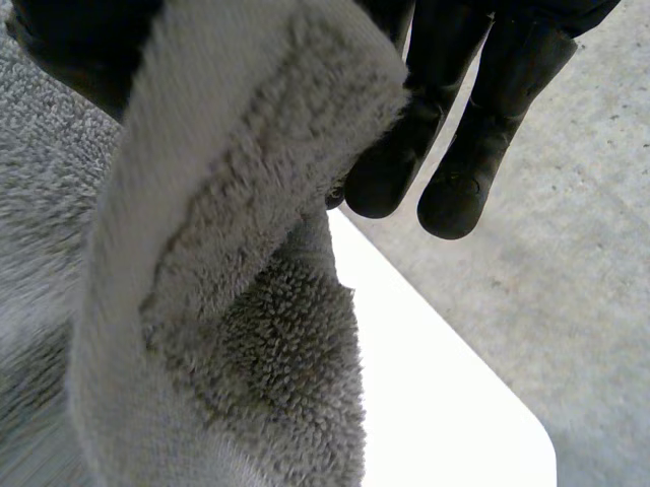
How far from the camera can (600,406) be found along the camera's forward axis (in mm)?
586

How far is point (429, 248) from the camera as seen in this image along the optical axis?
26.06 inches

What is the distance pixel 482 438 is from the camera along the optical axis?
1.670 ft

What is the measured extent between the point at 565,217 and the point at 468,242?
0.136 meters

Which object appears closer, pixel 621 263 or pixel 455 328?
pixel 621 263

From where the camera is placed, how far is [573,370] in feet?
1.950

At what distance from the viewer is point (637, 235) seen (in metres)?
0.520

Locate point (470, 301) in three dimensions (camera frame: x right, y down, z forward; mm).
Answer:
(242, 100, 648)

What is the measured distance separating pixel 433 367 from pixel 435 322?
0.324 ft

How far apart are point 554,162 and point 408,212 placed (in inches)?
8.67

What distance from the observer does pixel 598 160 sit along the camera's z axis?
522mm

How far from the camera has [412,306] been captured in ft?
2.135

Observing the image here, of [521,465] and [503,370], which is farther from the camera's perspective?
[503,370]

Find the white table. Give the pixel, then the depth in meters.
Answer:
(427, 366), 0.569 meters

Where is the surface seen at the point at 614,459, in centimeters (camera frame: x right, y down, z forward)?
(43.8, 32.7, 59.2)

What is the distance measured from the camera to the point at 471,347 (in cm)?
66.2

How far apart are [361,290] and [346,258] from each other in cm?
5.9

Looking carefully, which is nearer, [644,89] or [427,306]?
[644,89]
